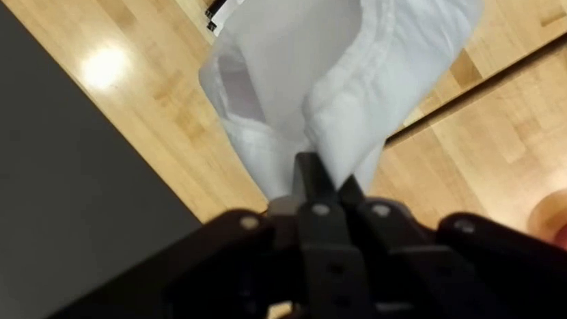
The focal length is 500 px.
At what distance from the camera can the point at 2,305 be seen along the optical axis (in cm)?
223.1

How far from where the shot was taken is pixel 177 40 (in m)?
0.604

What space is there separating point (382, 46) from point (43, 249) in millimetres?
2219

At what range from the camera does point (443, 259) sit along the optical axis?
10.4cm

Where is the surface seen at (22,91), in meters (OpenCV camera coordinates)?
(-0.940, -0.246, 1.720)

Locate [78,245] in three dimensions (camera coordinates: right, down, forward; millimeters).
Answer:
(-856, 361, 2043)

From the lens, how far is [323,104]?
152 mm

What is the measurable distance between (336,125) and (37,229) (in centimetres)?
215.3

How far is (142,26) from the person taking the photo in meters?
0.596

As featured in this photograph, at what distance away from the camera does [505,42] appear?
60.2 centimetres

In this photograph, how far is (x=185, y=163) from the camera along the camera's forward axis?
0.685m

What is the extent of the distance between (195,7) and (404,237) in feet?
1.720

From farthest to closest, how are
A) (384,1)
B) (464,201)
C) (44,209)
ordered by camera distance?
(44,209) > (464,201) > (384,1)

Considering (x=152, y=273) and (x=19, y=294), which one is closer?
(x=152, y=273)

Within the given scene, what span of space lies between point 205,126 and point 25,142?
1.455 meters

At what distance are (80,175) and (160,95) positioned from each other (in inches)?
54.97

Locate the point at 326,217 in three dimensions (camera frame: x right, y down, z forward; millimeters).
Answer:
(10, 14, 125)

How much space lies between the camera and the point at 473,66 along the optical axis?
61.7 cm

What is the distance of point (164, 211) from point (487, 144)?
1.468 metres

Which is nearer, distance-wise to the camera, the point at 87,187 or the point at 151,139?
the point at 151,139

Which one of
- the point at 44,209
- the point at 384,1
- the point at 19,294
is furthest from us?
the point at 19,294

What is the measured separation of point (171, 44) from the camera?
0.607 meters
